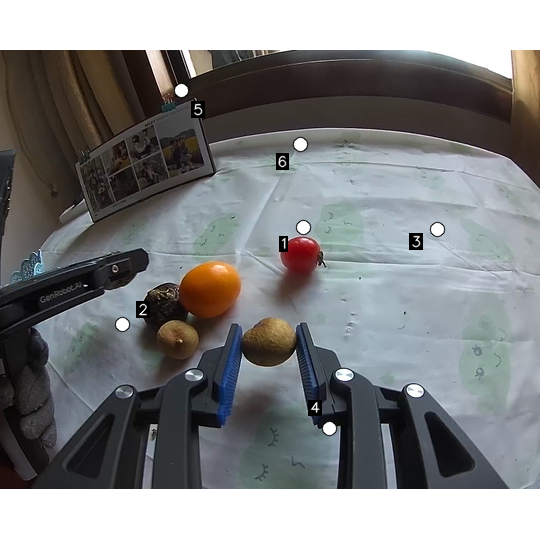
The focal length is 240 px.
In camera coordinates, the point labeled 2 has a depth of 7.1 inches.
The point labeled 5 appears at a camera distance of 26.3 inches.
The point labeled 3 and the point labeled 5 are 37.6 inches apart.
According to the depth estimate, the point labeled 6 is 14.3 inches from the camera.
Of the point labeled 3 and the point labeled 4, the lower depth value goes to the point labeled 4.
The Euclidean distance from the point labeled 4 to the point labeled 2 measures 7.4 inches.
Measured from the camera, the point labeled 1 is 8.5 inches away.
